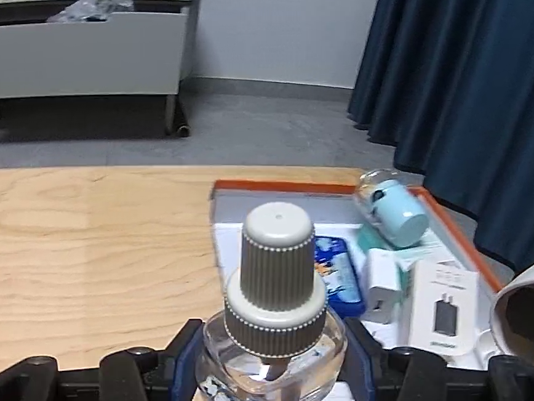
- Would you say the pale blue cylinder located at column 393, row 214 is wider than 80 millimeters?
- No.
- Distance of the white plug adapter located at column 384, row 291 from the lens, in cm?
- 35.6 centimeters from the camera.
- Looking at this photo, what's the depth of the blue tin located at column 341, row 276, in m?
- 0.366 meters from the camera.
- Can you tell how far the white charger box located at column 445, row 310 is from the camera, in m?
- Around 0.340 meters.
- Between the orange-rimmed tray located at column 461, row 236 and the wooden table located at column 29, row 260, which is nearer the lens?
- The wooden table is nearer.
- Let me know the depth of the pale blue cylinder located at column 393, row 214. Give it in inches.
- That's 15.8 inches.
